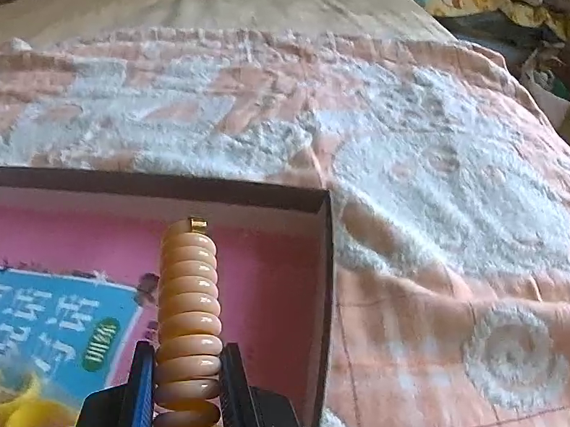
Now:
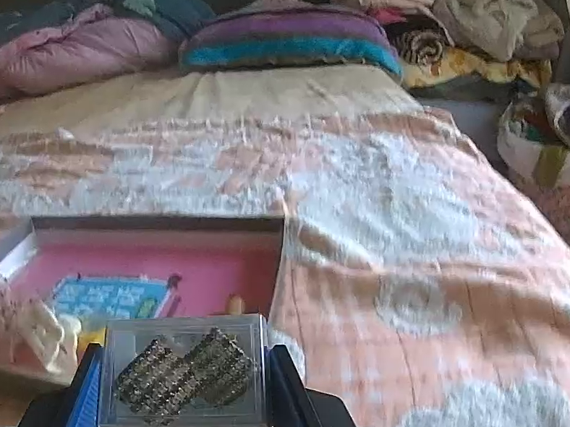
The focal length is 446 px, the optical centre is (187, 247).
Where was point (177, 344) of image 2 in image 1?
moved
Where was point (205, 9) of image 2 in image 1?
out of view
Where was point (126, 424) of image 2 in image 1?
moved
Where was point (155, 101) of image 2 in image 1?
[136, 7]
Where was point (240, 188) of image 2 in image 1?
[248, 126]
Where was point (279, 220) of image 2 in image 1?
[314, 191]
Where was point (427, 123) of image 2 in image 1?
[480, 63]
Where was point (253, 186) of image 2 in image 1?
[266, 125]
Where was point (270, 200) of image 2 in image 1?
[293, 149]
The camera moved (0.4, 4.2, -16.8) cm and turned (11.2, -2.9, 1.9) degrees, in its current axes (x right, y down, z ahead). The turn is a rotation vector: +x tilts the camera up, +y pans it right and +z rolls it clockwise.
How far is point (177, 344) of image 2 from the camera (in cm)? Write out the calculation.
Same point in image 1: it moved, so can't triangulate
Estimated depth ≈ 11.4 cm
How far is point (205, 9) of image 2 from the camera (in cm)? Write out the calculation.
Same point in image 1: out of view, so can't triangulate
Estimated depth ≈ 139.8 cm
